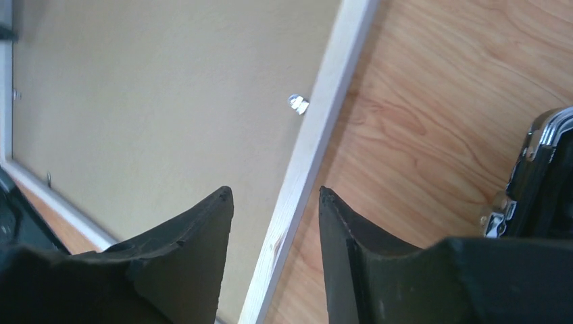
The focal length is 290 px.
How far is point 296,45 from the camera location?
7.82 inches

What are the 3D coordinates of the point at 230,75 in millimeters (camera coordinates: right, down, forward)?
(-42, -66, 227)

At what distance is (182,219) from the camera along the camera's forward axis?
0.099m

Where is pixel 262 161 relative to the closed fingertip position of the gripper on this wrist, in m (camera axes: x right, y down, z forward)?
(-0.010, -0.017, 0.077)

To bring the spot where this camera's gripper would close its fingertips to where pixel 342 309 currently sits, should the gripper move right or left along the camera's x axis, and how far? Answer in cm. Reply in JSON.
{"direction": "right", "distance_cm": 2.3}

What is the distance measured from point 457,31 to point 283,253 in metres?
0.189

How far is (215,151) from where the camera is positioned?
245 millimetres

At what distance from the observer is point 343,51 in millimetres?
180

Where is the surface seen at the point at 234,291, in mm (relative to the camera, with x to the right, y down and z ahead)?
(-45, 119, 261)

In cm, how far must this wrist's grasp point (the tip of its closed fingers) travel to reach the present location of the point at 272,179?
7.5

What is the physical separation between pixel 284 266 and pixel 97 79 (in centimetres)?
27.6

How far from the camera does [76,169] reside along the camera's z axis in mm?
351

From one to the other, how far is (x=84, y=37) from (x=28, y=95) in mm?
143

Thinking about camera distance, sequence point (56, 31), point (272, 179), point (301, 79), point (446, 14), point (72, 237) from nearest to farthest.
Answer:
point (446, 14)
point (301, 79)
point (272, 179)
point (56, 31)
point (72, 237)

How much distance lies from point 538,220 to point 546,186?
15mm

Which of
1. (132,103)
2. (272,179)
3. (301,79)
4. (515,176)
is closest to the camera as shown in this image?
(515,176)

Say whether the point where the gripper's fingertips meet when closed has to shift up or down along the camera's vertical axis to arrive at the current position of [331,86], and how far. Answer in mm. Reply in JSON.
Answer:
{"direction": "up", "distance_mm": 66}

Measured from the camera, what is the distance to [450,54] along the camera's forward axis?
6.47 inches

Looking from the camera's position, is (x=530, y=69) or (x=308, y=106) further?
(x=308, y=106)

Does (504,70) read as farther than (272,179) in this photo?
No

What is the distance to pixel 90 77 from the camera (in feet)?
1.032

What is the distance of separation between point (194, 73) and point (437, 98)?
185 millimetres

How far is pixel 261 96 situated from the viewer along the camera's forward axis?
21.6 centimetres

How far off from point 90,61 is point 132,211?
0.169m

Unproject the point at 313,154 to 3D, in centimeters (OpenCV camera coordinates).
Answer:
(2.1, -0.4, 20.0)

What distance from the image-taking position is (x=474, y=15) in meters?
0.157

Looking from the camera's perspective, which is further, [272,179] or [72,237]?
[72,237]
